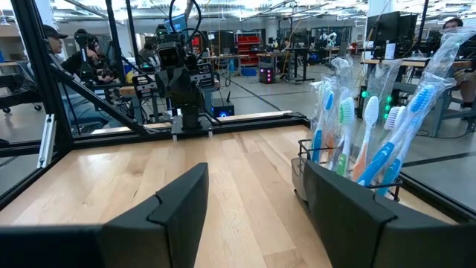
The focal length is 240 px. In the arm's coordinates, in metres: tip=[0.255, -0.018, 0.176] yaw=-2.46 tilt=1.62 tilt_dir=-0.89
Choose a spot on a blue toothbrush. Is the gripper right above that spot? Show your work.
Blue toothbrush: at (420, 101)
Where the gripper would land: below the picture
Offset right in the picture ~ 0.172 m
Offset up in the picture ~ 0.139 m
Picture right, in the arm's axes = (cos(yaw), sin(yaw)) = (cos(-2.46), sin(-2.46)) = (-0.777, -0.630)
Picture up, in the arm's axes = (-sin(yaw), cos(yaw)) = (0.630, -0.777)
Move = offset right * picture right + offset up * picture up = 0.172 * (-0.777, -0.630) + 0.139 * (0.630, -0.777) = (-0.046, -0.216) m
Goal = tip + move = (0.255, -0.018) + (-0.046, -0.216) = (0.209, -0.234) m
Distance to move = sqrt((-0.046)**2 + (-0.216)**2) = 0.221 m
Lined up (within 0.02 m)? 0.221 >= 0.02, so no
